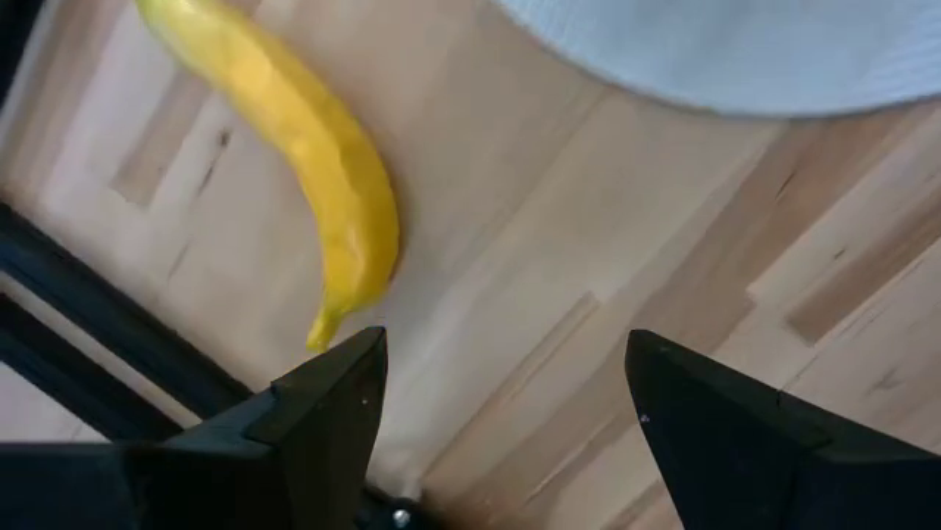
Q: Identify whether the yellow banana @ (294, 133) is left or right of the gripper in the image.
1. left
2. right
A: 1. left
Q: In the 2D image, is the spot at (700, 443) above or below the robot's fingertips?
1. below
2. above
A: 1. below
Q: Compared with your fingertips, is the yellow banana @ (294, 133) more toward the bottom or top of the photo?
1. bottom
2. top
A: 2. top
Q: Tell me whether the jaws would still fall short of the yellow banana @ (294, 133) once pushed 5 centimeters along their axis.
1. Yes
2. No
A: 1. Yes
